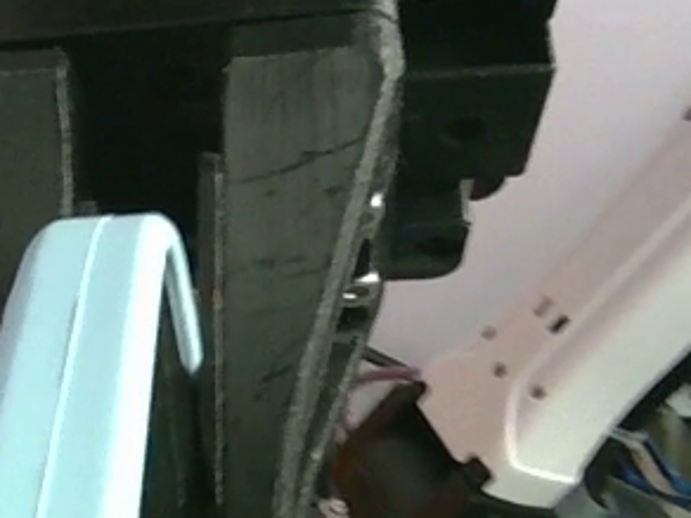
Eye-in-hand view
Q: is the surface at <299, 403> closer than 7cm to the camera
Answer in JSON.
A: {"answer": false}
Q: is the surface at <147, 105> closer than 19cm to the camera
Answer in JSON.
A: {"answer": true}
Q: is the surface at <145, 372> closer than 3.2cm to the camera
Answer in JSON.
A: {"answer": false}
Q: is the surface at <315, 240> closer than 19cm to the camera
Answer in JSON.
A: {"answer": true}
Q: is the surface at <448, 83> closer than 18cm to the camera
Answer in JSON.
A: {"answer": true}
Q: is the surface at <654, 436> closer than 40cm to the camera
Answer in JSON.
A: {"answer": false}
